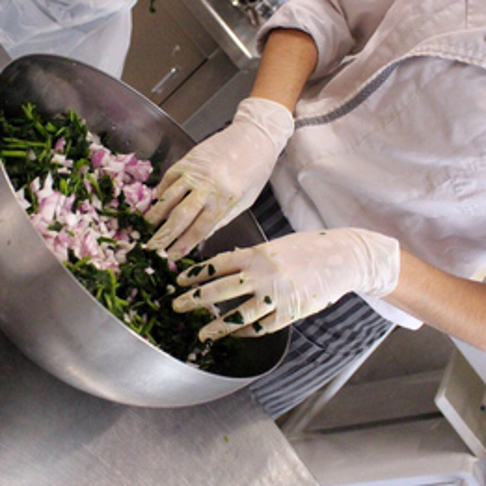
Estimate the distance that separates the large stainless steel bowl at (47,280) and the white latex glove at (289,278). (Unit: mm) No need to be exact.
276 millimeters
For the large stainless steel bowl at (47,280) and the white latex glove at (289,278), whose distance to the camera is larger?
the white latex glove
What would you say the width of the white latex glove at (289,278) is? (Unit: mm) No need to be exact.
81 millimeters
